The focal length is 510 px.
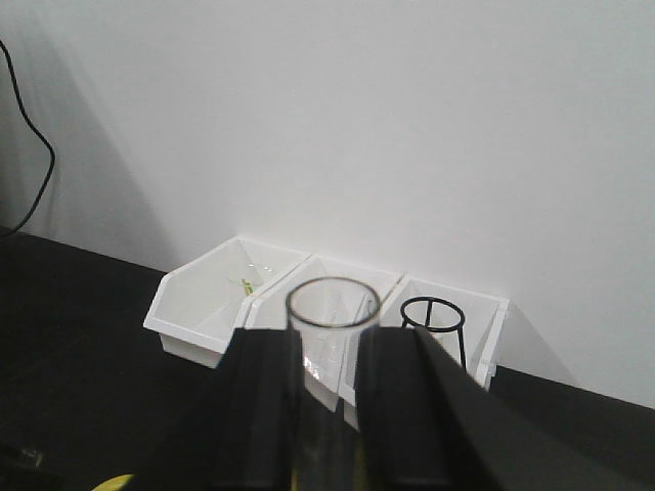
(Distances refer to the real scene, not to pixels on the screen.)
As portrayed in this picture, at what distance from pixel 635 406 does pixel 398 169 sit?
1.485 ft

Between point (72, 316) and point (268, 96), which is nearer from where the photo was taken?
point (268, 96)

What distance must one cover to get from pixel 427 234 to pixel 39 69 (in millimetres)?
810

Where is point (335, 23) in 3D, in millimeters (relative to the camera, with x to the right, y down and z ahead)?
(11, -290, 710)

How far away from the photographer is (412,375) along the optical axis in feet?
0.316

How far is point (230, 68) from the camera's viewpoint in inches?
31.66

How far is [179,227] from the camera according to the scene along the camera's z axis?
3.163 feet

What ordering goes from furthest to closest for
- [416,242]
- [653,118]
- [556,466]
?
1. [416,242]
2. [653,118]
3. [556,466]

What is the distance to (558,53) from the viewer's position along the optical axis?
23.87 inches

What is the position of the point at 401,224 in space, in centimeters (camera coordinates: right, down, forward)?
(11.2, -0.8, 76.2)

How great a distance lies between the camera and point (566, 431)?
0.640m

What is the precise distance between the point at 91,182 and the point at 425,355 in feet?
3.469

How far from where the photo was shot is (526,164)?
659mm

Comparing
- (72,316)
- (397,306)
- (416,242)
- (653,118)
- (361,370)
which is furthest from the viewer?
(72,316)

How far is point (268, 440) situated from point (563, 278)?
27.12 inches

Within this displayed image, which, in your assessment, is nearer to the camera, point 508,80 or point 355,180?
point 508,80

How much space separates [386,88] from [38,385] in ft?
2.053

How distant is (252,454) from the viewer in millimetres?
73

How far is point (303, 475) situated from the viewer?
10.2 centimetres

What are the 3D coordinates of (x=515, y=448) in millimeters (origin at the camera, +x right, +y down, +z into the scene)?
(26, 31, 71)

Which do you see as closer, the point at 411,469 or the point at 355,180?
the point at 411,469

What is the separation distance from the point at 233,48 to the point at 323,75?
16.0 cm

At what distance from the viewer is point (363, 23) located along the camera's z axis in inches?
27.27
